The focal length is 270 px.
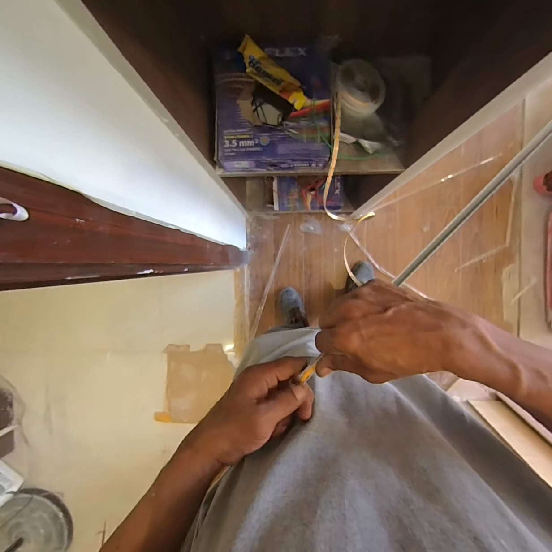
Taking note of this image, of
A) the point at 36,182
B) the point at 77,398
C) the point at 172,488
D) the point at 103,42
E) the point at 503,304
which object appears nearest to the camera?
the point at 36,182

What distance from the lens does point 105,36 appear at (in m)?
0.280

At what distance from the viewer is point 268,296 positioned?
1.297m

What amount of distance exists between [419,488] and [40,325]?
68.15 inches

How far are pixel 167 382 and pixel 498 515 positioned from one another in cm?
136.7

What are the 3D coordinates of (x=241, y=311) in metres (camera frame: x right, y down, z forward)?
(-0.165, 0.171, 1.308)

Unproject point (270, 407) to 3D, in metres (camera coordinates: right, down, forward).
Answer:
(-0.005, 0.127, 0.262)

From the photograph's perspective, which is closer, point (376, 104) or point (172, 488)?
point (172, 488)

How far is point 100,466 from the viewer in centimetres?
139.1

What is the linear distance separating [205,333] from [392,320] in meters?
1.278

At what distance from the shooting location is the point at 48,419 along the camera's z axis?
1362 millimetres

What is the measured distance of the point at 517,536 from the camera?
0.180 metres

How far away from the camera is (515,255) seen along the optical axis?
1.219m

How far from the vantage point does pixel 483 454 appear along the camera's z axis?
26.4 cm

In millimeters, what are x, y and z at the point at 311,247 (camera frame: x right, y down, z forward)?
(170, -136, 1299)

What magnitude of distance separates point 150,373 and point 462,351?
1.479m

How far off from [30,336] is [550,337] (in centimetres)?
244.2

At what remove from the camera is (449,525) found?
187mm

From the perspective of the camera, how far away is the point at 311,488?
228 mm

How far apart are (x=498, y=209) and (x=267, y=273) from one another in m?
1.084

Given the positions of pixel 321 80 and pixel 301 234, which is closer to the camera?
pixel 321 80

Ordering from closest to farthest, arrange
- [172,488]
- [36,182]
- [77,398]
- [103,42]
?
1. [36,182]
2. [172,488]
3. [103,42]
4. [77,398]

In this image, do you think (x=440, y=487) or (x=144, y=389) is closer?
(x=440, y=487)
